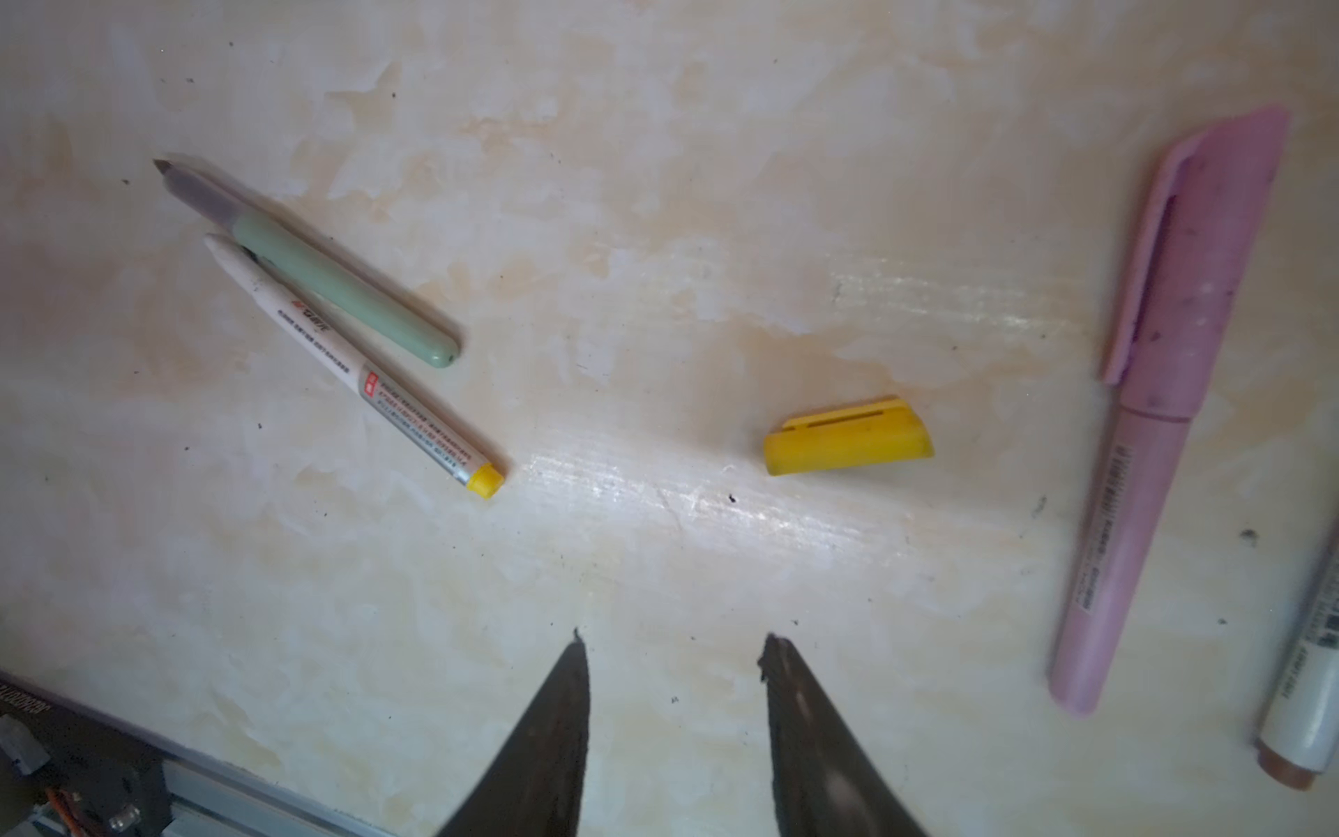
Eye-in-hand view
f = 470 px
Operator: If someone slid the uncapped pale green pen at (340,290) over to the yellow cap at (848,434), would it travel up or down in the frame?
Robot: Down.
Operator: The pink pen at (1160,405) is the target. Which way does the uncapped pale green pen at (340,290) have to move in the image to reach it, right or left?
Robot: Right.
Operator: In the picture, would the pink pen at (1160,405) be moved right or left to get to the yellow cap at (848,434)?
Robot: Left.
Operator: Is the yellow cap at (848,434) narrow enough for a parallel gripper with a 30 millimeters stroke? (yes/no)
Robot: Yes.
